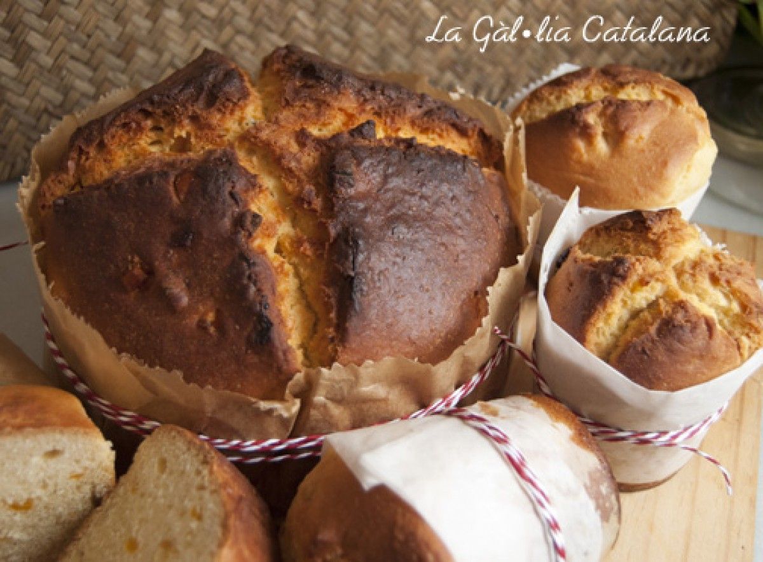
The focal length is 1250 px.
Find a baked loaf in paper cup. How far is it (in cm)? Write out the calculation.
Location: (278, 245)
Endpoints: (34, 252), (534, 233)
Apparent span = sqrt((534 - 34)^2 + (252 - 233)^2) = 500 px
True span: about 17.5 cm
Depth = focal length * true span / apparent span = 1250 * 17.5 / 500 = 43.8 cm
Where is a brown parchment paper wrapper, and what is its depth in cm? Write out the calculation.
Location: (308, 387)
Endpoints: (56, 341), (514, 307)
Apparent span = sqrt((514 - 56)^2 + (341 - 307)^2) = 459 px
True span: about 15.5 cm
Depth = focal length * true span / apparent span = 1250 * 15.5 / 459 = 42.2 cm
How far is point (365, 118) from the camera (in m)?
0.480
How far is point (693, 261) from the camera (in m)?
0.460
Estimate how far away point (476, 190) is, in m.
0.468
